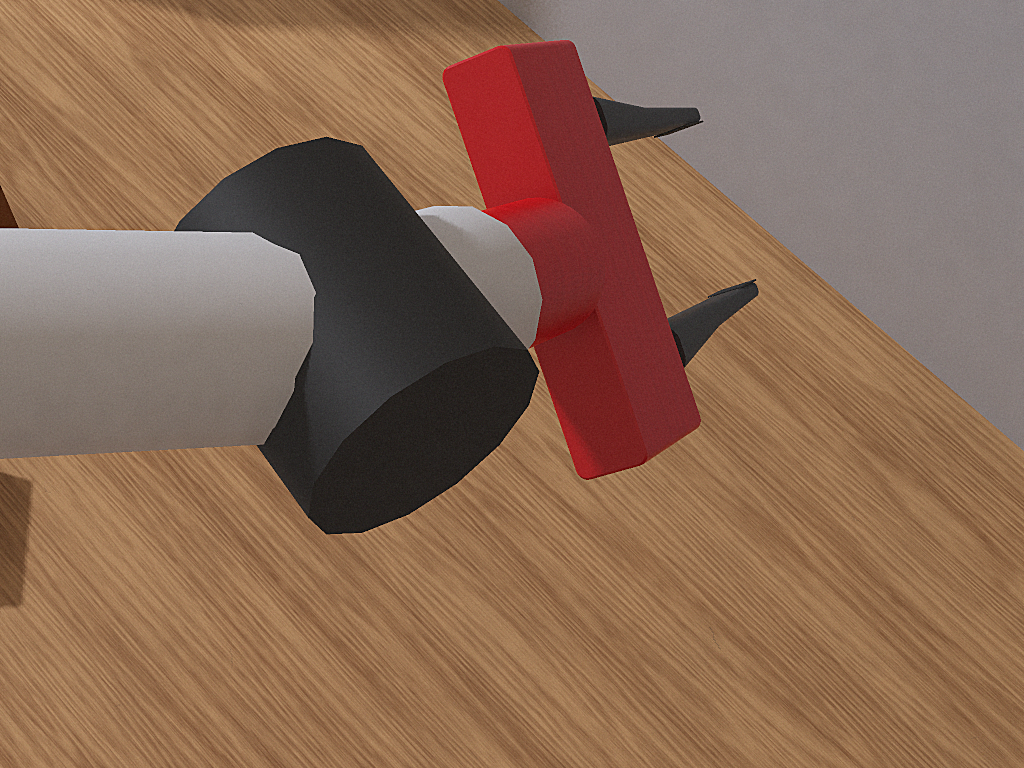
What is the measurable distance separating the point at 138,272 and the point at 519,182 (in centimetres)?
20.5

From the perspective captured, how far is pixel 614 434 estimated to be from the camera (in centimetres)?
64.4

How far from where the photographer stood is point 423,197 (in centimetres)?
111.9

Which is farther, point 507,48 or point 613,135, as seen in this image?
point 613,135

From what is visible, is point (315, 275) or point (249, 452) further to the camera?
point (249, 452)

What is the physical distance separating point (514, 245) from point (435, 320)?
0.09 meters

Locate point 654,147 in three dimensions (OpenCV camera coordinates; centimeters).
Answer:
(8.4, -13.9, 113.5)

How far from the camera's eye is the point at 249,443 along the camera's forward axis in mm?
497

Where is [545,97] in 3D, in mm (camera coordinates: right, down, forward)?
(11, -96, 647)

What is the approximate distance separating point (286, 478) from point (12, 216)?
601 millimetres

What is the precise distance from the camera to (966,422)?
41.27 inches

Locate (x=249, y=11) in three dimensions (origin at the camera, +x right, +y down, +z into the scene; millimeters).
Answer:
(-162, -229, 1184)

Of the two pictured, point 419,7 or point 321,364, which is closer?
point 321,364

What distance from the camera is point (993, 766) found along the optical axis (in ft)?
3.14

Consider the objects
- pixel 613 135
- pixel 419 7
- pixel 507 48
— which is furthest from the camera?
pixel 419 7

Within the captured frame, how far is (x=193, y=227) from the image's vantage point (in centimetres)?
50.3

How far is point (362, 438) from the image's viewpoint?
0.48 metres

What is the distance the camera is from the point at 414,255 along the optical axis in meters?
0.50

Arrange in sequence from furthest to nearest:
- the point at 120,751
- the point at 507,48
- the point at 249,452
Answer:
1. the point at 249,452
2. the point at 120,751
3. the point at 507,48

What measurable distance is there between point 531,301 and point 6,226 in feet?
1.84

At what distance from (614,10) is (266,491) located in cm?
33.2

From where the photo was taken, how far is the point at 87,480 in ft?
3.40

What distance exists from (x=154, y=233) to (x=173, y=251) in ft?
0.03
